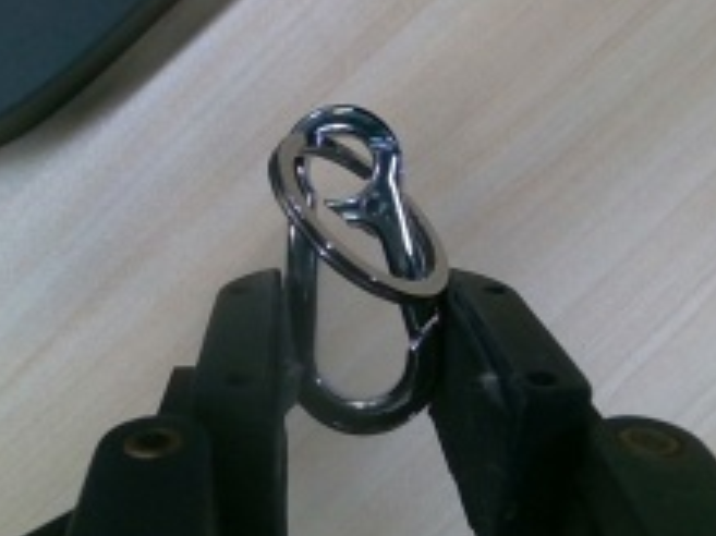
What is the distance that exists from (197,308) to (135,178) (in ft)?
0.111

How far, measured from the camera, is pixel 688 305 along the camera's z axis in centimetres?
19.8

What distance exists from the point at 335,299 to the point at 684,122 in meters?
0.102

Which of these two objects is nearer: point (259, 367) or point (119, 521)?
point (119, 521)

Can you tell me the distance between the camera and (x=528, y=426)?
77mm

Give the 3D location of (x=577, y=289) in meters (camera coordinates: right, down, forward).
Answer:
(0.056, 0.006, 0.190)

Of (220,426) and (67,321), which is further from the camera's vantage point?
(67,321)

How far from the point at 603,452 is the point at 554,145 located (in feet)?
0.407

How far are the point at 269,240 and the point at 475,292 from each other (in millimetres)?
80

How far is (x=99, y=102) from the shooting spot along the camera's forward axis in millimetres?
157

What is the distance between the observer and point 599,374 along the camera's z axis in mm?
194

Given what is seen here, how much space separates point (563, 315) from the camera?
0.624 feet

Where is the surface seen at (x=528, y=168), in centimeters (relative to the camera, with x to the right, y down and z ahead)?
(4.2, -2.5, 18.3)

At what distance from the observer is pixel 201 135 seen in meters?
0.163

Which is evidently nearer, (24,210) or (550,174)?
(24,210)

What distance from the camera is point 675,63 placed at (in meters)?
0.189

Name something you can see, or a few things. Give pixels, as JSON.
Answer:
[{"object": "smaller oval ring", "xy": [361, 220]}, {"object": "shiny metal carabiner clip", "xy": [354, 276]}]

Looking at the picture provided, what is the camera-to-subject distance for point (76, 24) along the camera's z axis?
15.3cm
